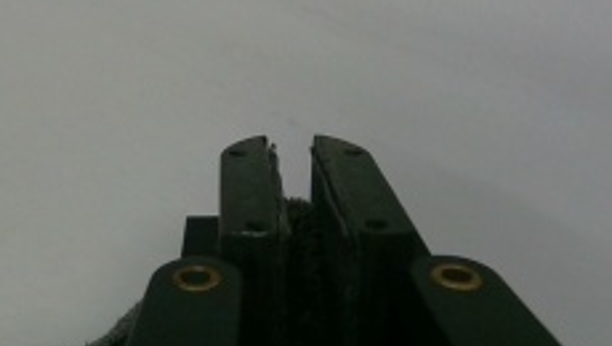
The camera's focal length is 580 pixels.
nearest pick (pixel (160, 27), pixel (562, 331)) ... pixel (562, 331)
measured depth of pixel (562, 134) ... 156 mm
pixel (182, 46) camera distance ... 164 mm
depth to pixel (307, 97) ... 158 mm
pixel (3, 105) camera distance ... 153 mm
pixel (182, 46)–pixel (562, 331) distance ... 119 mm
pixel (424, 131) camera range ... 154 mm
